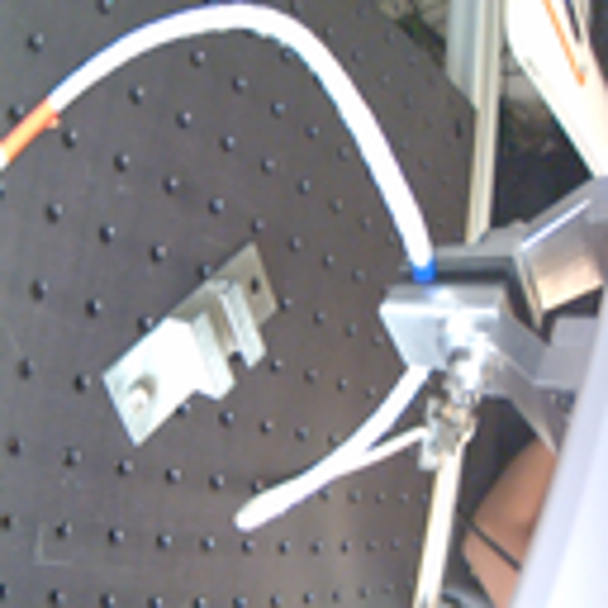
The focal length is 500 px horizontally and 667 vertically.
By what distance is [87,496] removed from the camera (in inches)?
7.88

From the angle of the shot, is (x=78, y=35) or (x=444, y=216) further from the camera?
(x=444, y=216)

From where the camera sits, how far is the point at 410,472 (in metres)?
0.337

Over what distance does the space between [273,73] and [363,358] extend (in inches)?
5.43

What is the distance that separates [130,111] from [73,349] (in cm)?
8.3

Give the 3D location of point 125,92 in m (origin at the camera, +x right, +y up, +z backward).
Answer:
(-0.078, 0.071, -0.208)

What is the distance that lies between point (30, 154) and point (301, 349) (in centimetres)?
15.8

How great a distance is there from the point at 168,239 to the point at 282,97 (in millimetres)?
89

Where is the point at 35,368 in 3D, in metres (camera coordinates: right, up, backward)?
(-0.109, -0.020, -0.186)

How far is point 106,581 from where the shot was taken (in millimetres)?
205

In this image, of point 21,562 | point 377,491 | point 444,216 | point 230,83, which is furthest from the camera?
point 444,216

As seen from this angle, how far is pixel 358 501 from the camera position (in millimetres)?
305

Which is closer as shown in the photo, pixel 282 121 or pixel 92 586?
pixel 92 586

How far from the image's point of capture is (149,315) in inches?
8.61

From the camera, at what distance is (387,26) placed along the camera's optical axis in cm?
31.6

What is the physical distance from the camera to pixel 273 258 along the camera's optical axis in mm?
261

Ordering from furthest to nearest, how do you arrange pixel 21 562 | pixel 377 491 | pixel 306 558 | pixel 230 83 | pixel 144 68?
pixel 377 491, pixel 306 558, pixel 230 83, pixel 144 68, pixel 21 562

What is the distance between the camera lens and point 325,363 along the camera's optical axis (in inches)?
11.21

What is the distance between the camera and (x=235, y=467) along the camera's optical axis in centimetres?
24.8

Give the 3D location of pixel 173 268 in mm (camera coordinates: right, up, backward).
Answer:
(-58, 12, -225)

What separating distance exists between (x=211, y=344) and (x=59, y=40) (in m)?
0.120

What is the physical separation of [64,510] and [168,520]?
0.169 feet

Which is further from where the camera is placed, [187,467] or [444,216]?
[444,216]
